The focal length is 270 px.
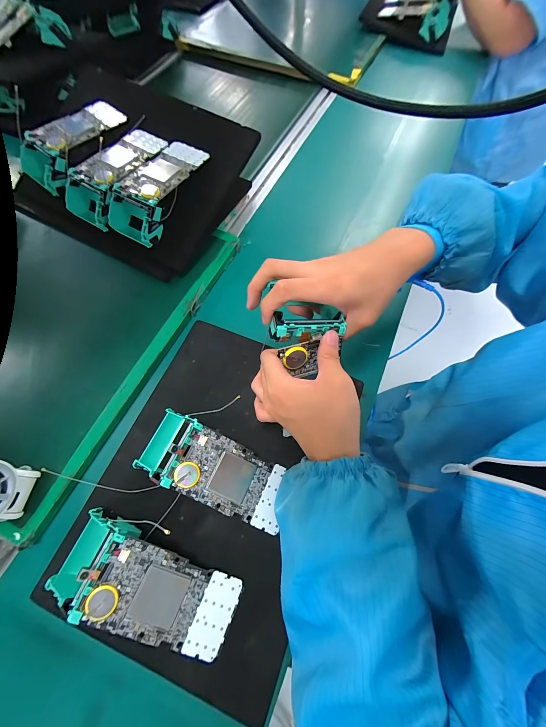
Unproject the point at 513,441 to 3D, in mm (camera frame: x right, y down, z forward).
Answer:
(189, 61, 216)

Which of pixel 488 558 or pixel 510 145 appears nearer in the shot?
pixel 488 558

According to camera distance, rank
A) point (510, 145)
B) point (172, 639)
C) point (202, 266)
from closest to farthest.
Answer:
point (172, 639), point (202, 266), point (510, 145)

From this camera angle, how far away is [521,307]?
32.3 centimetres

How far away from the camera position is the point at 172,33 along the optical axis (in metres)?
0.73

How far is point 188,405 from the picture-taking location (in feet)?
1.15

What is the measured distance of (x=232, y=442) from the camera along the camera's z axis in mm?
302

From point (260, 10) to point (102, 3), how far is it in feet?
2.19

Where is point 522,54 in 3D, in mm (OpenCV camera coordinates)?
(689, -852, 758)

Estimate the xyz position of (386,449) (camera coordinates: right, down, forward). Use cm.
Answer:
(15.6, 11.9, 37.7)

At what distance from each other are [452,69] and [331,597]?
127.1cm

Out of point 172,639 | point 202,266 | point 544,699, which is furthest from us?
point 202,266

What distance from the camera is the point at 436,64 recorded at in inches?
30.44

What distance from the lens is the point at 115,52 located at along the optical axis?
24.60 inches

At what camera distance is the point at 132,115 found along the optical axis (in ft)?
1.44

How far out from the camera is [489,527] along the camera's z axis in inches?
7.68

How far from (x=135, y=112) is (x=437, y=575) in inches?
28.26

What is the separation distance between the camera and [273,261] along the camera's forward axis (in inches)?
9.79

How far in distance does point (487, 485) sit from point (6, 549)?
18.12 inches

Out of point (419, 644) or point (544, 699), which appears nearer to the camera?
point (544, 699)

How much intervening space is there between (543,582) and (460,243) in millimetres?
258

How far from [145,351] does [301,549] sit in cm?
29.6

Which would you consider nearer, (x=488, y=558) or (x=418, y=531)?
(x=488, y=558)
